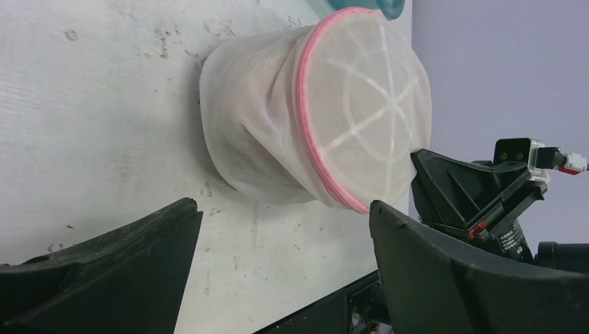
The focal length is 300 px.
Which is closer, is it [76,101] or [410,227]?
[410,227]

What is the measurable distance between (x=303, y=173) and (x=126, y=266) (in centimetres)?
12.9

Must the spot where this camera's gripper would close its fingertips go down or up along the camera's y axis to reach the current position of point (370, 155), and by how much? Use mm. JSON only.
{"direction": "up", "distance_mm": 28}

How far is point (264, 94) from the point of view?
19.8 cm

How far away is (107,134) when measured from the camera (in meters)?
0.198

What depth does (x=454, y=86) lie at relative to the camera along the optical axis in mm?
765

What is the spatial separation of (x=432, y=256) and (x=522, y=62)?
0.827m

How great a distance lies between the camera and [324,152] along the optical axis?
0.197 m

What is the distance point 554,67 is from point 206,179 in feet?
2.600

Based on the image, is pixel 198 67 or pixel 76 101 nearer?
pixel 76 101

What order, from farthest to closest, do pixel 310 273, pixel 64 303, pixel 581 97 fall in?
pixel 581 97 → pixel 310 273 → pixel 64 303

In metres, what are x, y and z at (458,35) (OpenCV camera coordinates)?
(0.428, -0.350, 0.770)

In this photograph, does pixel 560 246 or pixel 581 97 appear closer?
pixel 560 246

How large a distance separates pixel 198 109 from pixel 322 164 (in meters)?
0.128

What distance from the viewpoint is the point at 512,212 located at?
27.9 cm

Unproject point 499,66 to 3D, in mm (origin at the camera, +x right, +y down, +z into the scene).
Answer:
(494, -249, 712)

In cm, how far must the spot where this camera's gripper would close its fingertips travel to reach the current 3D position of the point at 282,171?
6.7

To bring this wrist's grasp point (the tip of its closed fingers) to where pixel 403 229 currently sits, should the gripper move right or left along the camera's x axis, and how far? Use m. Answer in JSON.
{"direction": "right", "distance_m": 0.043}

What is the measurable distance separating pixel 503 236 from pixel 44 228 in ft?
1.212

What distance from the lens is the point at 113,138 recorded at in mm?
201

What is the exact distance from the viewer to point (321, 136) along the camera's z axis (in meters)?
0.197

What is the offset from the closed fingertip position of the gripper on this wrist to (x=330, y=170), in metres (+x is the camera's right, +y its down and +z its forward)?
(0.030, -0.017, 0.048)

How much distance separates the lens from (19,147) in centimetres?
16.2

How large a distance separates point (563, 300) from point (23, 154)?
0.740 ft

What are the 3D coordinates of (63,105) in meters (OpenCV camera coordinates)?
(-0.138, -0.039, 0.178)

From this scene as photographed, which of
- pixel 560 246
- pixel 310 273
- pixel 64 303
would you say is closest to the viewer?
pixel 64 303

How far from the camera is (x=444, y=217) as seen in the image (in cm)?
28.4
